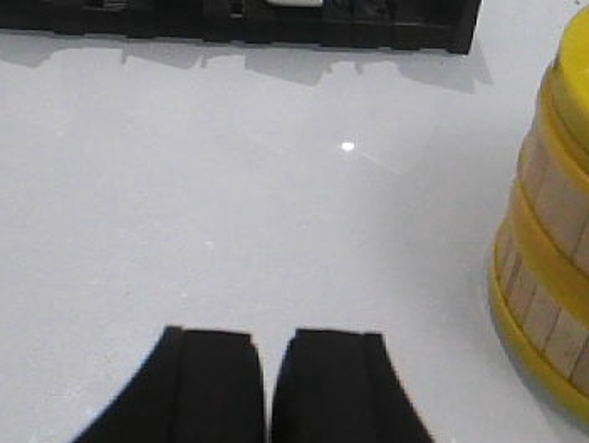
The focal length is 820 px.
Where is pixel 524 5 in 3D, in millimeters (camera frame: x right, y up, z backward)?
(206, 193, -742)

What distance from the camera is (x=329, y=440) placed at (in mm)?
90

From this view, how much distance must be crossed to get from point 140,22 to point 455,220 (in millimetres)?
304

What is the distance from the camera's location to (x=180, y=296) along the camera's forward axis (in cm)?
45.2

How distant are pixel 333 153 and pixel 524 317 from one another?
0.191 m

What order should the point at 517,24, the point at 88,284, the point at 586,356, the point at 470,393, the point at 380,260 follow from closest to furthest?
the point at 586,356 < the point at 470,393 < the point at 88,284 < the point at 380,260 < the point at 517,24

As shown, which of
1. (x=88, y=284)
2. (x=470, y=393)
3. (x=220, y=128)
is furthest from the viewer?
(x=220, y=128)

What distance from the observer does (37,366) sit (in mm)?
410

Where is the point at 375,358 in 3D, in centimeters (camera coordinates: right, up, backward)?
(1.1, -1.8, -11.0)

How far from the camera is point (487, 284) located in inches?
18.69

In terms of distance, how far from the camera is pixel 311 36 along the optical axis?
25.97 inches

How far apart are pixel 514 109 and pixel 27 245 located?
36.2cm

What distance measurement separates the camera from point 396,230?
0.507 meters

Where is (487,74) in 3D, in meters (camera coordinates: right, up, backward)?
(0.151, 0.115, -0.650)

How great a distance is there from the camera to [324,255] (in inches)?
19.10

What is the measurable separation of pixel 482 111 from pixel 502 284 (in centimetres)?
20.4

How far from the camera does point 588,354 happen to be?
388 millimetres

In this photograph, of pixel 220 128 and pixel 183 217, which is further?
pixel 220 128

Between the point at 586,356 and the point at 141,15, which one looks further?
the point at 141,15

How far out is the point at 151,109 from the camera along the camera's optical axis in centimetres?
58.6

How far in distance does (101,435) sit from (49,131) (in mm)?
501

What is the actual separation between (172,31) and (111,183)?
0.614 feet

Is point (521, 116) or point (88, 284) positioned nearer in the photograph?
point (88, 284)
